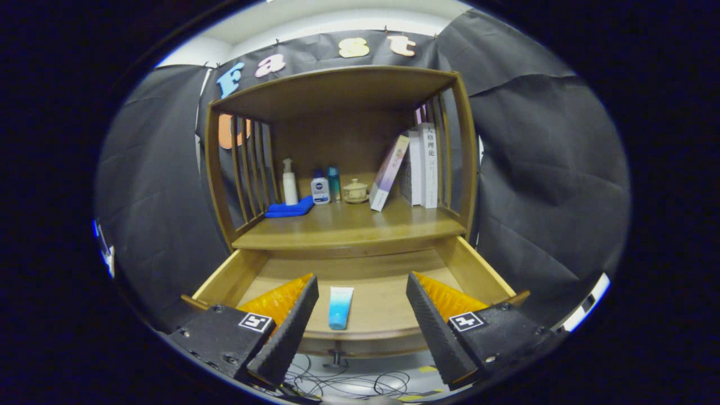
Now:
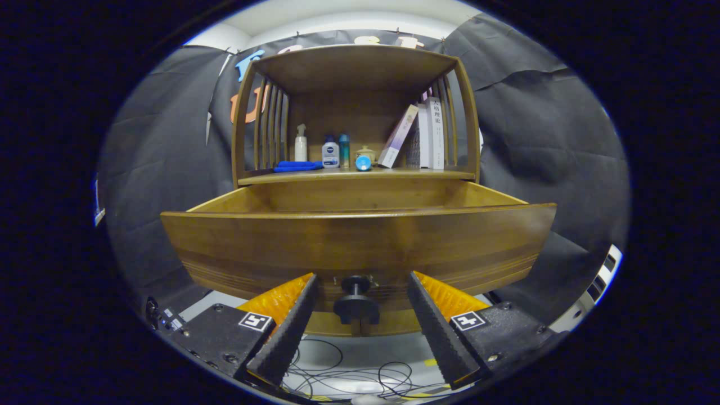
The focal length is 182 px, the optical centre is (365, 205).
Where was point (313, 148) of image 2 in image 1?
[302, 183]
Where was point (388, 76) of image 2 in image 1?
[374, 97]
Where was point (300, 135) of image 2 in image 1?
[287, 170]
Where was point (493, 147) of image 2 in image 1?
[494, 157]
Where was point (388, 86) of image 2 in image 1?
[376, 106]
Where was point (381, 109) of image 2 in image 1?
[370, 134]
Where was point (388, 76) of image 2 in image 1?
[373, 97]
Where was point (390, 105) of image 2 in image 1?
[379, 128]
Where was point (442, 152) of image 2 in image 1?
[435, 190]
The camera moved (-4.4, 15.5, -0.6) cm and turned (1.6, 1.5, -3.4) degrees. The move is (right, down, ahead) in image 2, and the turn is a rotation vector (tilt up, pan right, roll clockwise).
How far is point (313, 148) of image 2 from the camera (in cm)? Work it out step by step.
Same point in image 1: (302, 183)
Lens distortion: too large to triangulate
Depth by eye ≈ 65.3 cm
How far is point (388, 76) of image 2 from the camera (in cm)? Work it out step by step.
Same point in image 1: (373, 97)
Lens distortion: too large to triangulate
Depth by eye ≈ 45.5 cm
